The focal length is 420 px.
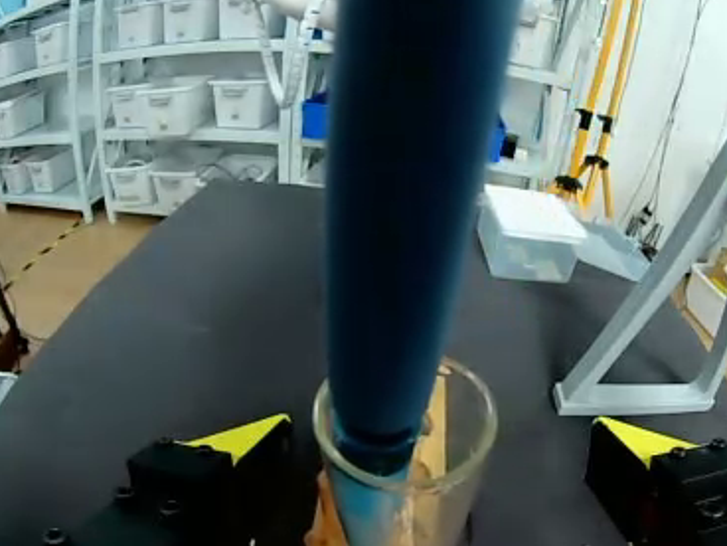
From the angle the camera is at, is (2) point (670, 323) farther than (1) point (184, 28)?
No

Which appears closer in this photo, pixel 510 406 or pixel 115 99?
pixel 510 406

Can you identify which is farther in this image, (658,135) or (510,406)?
(658,135)

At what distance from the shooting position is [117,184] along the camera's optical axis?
1.99 metres

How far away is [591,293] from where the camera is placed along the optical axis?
17.14 inches

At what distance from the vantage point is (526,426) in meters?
0.28

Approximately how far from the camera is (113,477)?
0.736ft

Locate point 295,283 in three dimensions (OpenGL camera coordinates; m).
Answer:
(-0.071, -0.011, -0.428)

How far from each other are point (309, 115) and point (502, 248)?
1418 mm

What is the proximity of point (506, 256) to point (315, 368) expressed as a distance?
24.6 cm

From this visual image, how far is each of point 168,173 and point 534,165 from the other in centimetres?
173.9

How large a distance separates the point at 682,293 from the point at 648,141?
91.5 centimetres

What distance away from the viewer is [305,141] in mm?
1733

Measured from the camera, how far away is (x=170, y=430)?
0.27 m

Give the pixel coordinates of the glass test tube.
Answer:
[407,497]

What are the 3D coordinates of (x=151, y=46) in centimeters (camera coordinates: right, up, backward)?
(-111.1, 108.9, -165.5)

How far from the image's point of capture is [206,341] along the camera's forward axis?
34.8 centimetres

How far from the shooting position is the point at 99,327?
1.141 feet
